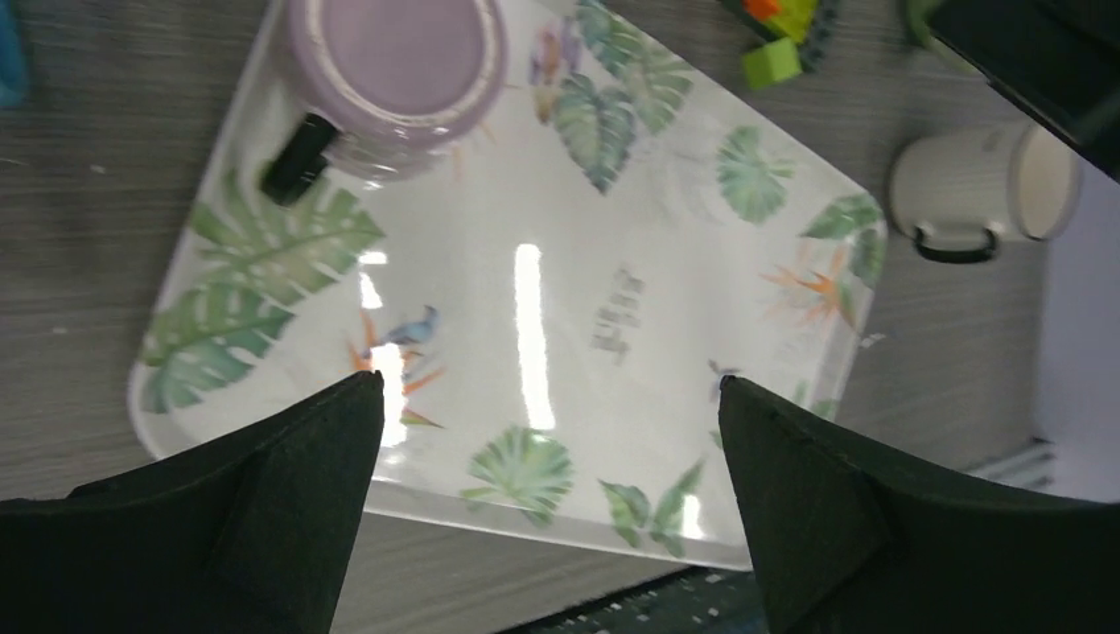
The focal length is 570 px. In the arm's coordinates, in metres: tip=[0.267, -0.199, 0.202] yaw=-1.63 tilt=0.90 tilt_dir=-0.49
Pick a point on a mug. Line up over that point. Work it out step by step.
Mug: pixel (985, 184)
Going straight down, the gripper lands at: (398, 330)
Offset right in the image ≈ 0.401 m
Offset up in the image ≈ 0.096 m
Image right, in the arm's axes = (cos(yaw), sin(yaw)) = (cos(-1.63), sin(-1.63)) = (-0.059, -0.998)
Image up, in the arm's axes = (-sin(yaw), cos(yaw)) = (0.998, -0.059)
Move = offset right × image right + offset up × image up = 0.401 × (-0.059, -0.998) + 0.096 × (0.998, -0.059) = (0.072, -0.406) m
Target = tip + move = (0.267, -0.199) + (0.072, -0.406) = (0.339, -0.605) m
Length of the move = √(0.072² + (-0.406)²) = 0.412 m
Lined up to begin with (within 0.02 m)? 0.412 ≥ 0.02, so no
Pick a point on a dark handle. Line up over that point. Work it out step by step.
Dark handle: pixel (297, 168)
Going straight down, the gripper lands at: (398, 330)
Offset right in the image ≈ -0.051 m
Offset up in the image ≈ 0.072 m
Image right, in the arm's axes = (cos(yaw), sin(yaw)) = (cos(-1.63), sin(-1.63)) = (-0.059, -0.998)
Image up, in the arm's axes = (-sin(yaw), cos(yaw)) = (0.998, -0.059)
Move = offset right × image right + offset up × image up = -0.051 × (-0.059, -0.998) + 0.072 × (0.998, -0.059) = (0.075, 0.047) m
Target = tip + move = (0.267, -0.199) + (0.075, 0.047) = (0.342, -0.152) m
Length of the move = √(0.075² + 0.047²) = 0.089 m
Lined up to begin with (within 0.02 m)? 0.089 ≥ 0.02, so no
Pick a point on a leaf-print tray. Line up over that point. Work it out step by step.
Leaf-print tray: pixel (628, 254)
Going straight down, the gripper lands at: (398, 330)
Offset right in the image ≈ 0.144 m
Offset up in the image ≈ 0.043 m
Image right, in the arm's axes = (cos(yaw), sin(yaw)) = (cos(-1.63), sin(-1.63)) = (-0.059, -0.998)
Image up, in the arm's axes = (-sin(yaw), cos(yaw)) = (0.998, -0.059)
Move = offset right × image right + offset up × image up = 0.144 × (-0.059, -0.998) + 0.043 × (0.998, -0.059) = (0.034, -0.146) m
Target = tip + move = (0.267, -0.199) + (0.034, -0.146) = (0.301, -0.345) m
Length of the move = √(0.034² + (-0.146)²) = 0.150 m
Lined up to begin with (within 0.02 m)? 0.150 ≥ 0.02, so no
